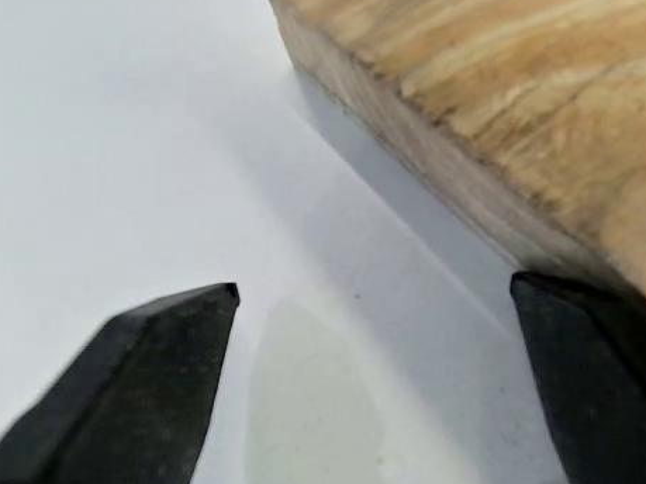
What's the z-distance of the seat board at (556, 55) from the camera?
3.6 inches

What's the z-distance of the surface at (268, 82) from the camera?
6.7 inches

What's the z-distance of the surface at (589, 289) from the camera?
2.7 inches

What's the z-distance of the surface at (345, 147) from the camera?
5.7 inches

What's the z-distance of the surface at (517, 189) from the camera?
3.1 inches

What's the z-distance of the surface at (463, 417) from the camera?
3.5 inches

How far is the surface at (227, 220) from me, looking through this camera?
5.4 inches

